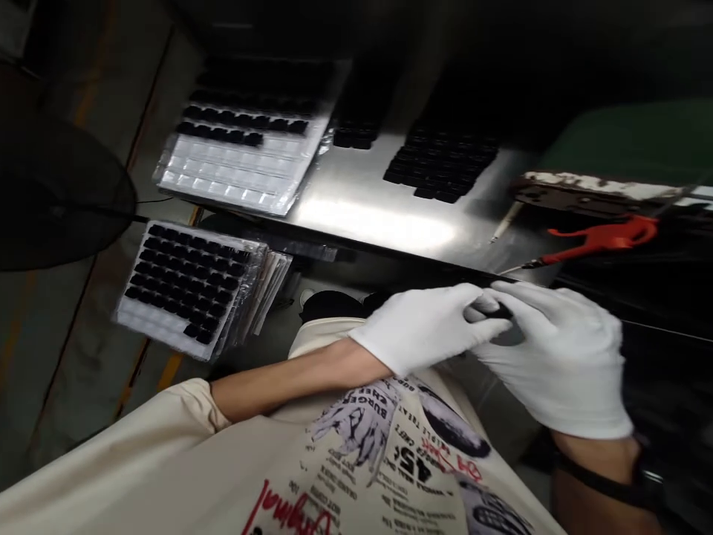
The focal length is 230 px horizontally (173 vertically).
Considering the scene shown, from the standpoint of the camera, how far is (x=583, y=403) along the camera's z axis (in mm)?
228

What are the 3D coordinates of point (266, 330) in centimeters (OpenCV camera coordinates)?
(-50.3, 46.7, 121.6)

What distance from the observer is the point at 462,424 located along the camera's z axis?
25.4 centimetres

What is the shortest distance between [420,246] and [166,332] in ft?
3.096

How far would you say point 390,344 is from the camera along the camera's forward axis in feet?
0.690

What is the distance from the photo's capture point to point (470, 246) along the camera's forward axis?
64.9cm

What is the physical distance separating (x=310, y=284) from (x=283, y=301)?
23.9 cm

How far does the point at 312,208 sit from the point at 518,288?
51.8 centimetres

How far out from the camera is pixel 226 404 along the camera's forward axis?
222mm

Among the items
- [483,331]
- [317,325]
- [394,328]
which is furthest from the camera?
[317,325]

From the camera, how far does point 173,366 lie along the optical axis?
1.534 m

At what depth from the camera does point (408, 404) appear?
0.751ft

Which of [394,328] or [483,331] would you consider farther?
[483,331]

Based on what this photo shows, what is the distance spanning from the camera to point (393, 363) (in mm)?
210

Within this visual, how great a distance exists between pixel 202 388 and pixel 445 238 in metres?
0.638

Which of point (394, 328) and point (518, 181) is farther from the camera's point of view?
point (518, 181)

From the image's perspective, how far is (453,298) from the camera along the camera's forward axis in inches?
9.01

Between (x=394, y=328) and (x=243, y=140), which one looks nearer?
(x=394, y=328)

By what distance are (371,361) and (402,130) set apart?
729mm

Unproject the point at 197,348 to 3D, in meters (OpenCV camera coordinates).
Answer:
(-0.553, 0.376, 0.710)

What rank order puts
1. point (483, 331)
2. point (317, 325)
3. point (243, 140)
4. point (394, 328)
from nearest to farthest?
point (394, 328), point (483, 331), point (317, 325), point (243, 140)

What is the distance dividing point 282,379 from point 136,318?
3.022 ft

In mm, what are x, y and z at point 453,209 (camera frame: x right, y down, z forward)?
(233, -192, 656)
